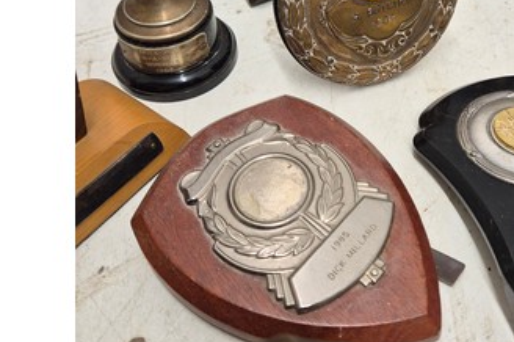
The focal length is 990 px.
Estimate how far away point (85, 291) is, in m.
0.425
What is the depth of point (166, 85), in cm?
49.9
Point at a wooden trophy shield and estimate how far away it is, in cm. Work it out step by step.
Location: (292, 231)
Edge pixels: (160, 174), (439, 300)
Span in pixels = sqrt((439 - 160)**2 + (300 - 174)**2) = 306 px
Real span ~ 12.6 cm
Distance = focal length * real span / span in pixels = 990 * 12.6 / 306 = 40.8 cm
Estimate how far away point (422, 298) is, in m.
0.397
